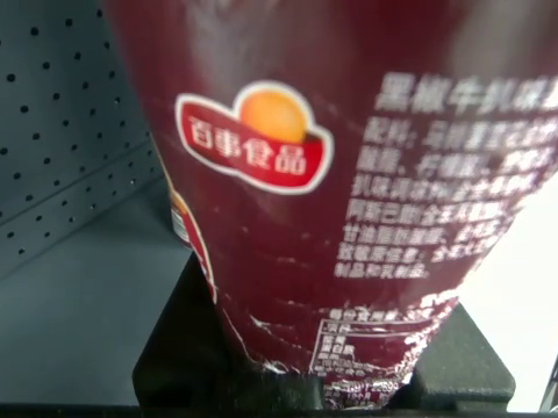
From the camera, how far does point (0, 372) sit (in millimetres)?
264

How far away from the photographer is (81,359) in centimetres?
28.1

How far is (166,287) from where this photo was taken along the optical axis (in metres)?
0.337

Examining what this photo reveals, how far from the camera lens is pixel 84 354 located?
0.933 ft

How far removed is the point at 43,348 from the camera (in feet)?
0.922

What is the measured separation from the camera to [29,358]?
0.901ft
